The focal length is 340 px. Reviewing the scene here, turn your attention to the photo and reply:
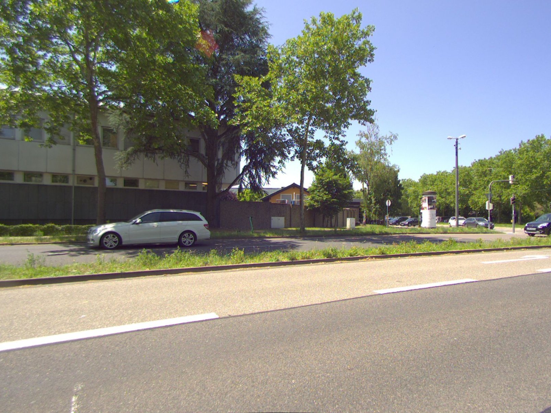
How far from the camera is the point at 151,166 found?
26.1 metres

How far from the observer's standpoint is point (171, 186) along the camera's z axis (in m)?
27.3

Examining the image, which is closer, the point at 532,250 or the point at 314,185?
the point at 532,250

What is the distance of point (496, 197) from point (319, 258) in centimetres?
8560

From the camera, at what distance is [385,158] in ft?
133

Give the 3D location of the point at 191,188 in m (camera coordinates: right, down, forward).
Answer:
(-6.87, -1.43, 28.10)

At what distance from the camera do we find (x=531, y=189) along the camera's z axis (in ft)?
201

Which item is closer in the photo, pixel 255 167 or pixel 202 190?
pixel 255 167

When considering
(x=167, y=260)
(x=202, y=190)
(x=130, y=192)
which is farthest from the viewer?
(x=202, y=190)

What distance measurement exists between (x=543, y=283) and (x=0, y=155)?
27.7 m

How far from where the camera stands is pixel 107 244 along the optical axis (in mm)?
13549

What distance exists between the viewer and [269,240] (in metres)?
15.8

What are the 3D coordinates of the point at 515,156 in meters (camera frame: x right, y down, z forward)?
(50.28, -10.01, 69.97)

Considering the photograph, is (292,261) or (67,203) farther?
(67,203)

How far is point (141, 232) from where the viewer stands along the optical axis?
1290 cm

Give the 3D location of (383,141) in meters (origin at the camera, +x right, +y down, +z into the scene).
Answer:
(13.70, -7.88, 42.68)

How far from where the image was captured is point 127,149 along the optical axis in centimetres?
2228

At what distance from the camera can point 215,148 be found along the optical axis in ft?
93.7

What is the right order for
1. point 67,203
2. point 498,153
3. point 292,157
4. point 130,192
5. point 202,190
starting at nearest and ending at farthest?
point 292,157
point 67,203
point 130,192
point 202,190
point 498,153

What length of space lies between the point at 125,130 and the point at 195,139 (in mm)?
9520

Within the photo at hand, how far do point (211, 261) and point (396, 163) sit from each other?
42160 mm

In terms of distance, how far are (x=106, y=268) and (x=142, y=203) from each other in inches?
776

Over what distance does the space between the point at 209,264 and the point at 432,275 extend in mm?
5316
